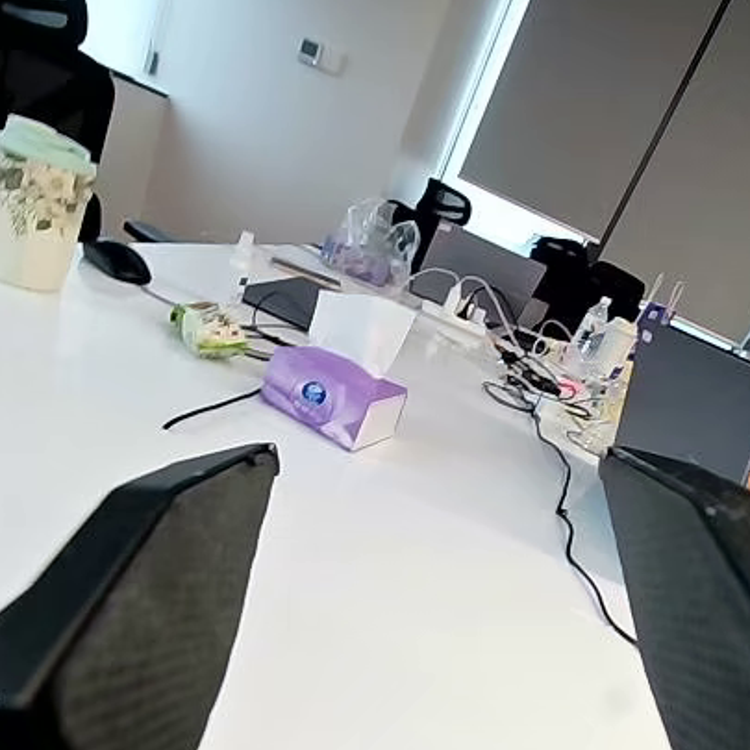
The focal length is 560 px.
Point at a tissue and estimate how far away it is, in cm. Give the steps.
Position in the image: (363, 326)
Edge pixels: (317, 306), (401, 345)
Span in the image = √((401 - 317)² + (345 - 306)²) = 93 px
Real span ≈ 9.9 cm
Depth = focal length · real span / span in the image = 560 · 9.9 / 93 = 59.6 cm
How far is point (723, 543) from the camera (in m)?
0.06
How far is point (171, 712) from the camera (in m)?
0.07
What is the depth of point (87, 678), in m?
0.05
